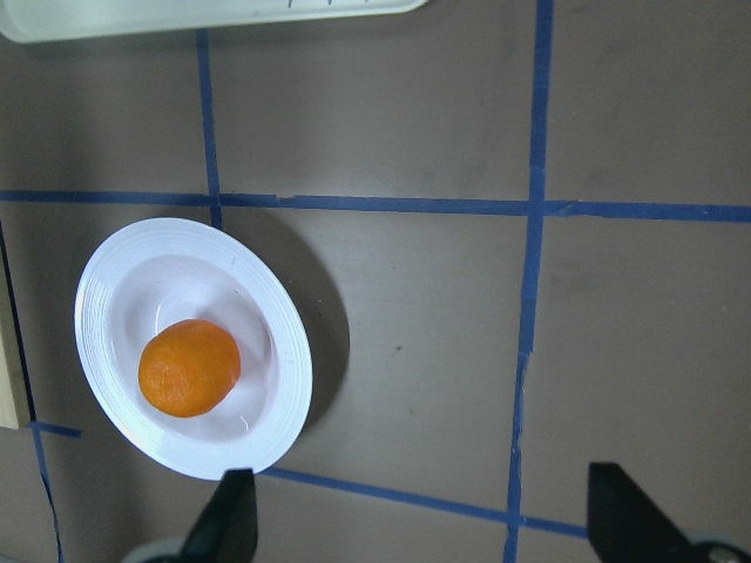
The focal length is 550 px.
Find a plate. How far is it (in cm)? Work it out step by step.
Pixel: (162, 272)
Edge pixels: (121, 229), (264, 467)
Size in the image = sqrt((264 - 121)^2 + (467 - 229)^2) = 278 px
True size: about 22.1 cm
Distance from the camera = focal length * true size / size in the image = 550 * 22.1 / 278 = 43.7 cm
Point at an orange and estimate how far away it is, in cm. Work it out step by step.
Pixel: (189, 368)
Edge pixels: (148, 401), (230, 335)
Size in the image = sqrt((230 - 148)^2 + (401 - 335)^2) = 105 px
True size: about 7.7 cm
Distance from the camera = focal length * true size / size in the image = 550 * 7.7 / 105 = 40.3 cm
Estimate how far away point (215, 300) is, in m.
0.449
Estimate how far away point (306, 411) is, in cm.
41.6
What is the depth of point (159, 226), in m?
0.414
